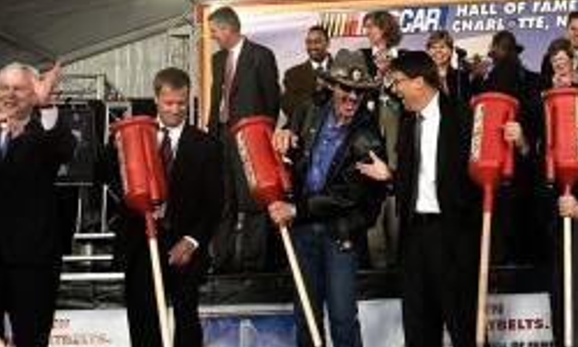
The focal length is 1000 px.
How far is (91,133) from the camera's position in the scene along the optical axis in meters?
11.5

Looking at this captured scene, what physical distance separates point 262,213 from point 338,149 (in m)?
1.56

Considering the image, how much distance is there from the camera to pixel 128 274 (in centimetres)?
456

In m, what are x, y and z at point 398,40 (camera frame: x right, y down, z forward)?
(0.77, -0.93, 6.94)

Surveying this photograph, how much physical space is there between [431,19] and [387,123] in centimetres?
207

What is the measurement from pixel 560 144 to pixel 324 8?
12.3ft

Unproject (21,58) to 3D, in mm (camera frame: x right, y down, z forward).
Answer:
(-4117, -1806, 16436)

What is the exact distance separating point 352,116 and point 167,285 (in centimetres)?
112

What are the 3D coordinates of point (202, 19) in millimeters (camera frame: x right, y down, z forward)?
(-617, -1122, 7424)

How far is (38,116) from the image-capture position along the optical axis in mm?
4768

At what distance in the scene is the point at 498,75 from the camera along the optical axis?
6.27 m

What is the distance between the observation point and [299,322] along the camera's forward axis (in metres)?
4.76

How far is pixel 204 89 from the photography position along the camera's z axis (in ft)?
24.4

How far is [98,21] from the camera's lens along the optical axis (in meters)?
16.0

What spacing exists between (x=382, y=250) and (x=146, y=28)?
11.4 m

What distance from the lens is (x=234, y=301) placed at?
621 centimetres

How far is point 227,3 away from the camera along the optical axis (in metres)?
7.48
